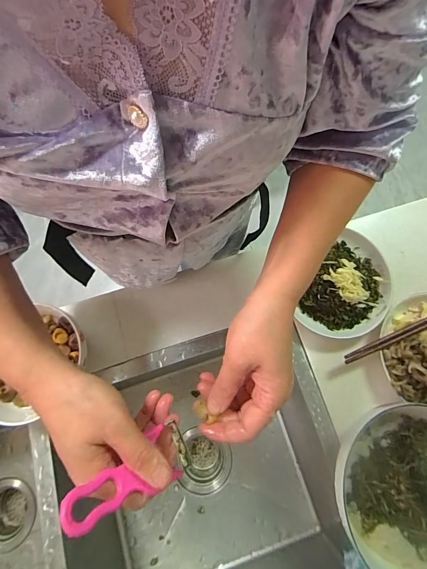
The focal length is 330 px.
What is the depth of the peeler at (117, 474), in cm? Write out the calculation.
Edge pixels: (59, 512), (174, 424)
Real size ~ 10.9 cm
Size in the image = sqrt((174 - 59)**2 + (512 - 424)**2) = 145 px
Depth = focal length * real size / size in the image = 330 * 10.9 / 145 = 24.8 cm
